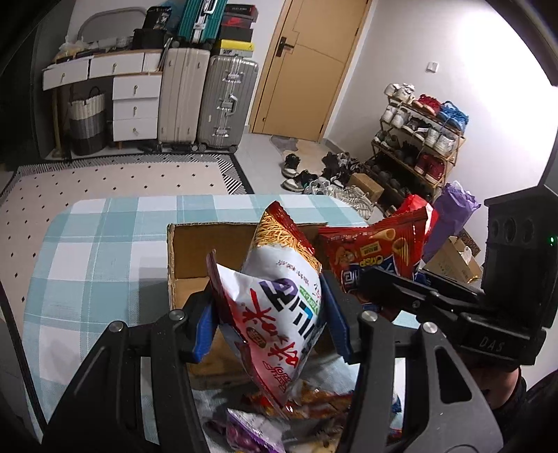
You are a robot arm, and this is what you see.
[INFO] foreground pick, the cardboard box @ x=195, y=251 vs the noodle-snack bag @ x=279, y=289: The noodle-snack bag.
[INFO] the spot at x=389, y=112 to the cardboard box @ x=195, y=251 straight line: 2.36 metres.
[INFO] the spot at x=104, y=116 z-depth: 1.33 metres.
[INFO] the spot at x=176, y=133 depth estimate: 1.65 metres.
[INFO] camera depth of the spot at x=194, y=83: 1.41 metres.
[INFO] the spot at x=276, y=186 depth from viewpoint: 1.80 metres.
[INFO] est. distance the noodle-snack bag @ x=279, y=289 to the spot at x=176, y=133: 1.95 metres.
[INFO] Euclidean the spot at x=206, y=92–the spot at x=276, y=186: 1.01 metres.
